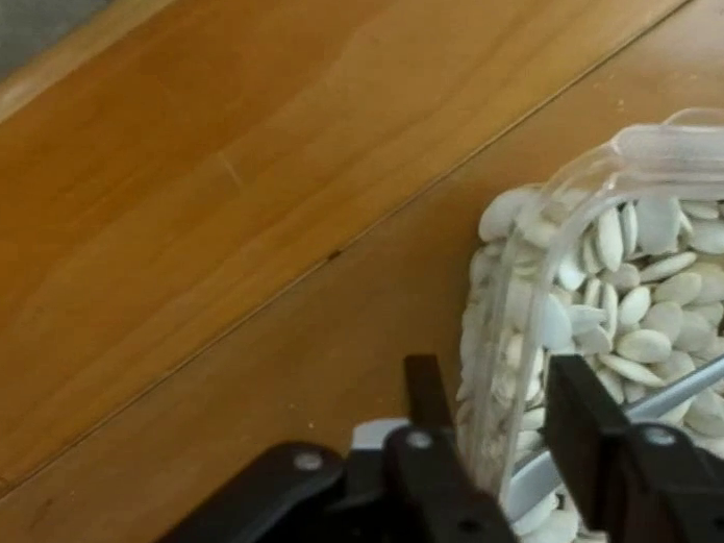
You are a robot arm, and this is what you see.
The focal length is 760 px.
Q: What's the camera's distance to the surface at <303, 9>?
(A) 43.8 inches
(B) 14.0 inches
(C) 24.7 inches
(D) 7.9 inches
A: D
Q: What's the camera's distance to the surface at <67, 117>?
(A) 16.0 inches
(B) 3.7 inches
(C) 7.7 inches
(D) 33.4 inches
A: C
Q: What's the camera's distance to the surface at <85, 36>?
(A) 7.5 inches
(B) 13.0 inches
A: A
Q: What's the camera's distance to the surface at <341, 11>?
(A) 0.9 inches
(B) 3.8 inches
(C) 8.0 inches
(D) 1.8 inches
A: C
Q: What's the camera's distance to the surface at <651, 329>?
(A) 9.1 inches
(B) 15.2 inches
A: A
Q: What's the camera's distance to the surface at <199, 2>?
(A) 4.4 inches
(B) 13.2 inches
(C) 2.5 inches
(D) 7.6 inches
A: D
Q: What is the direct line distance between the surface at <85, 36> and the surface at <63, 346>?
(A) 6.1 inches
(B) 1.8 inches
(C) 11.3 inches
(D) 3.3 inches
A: D
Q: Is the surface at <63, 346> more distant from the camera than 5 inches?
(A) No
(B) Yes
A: B
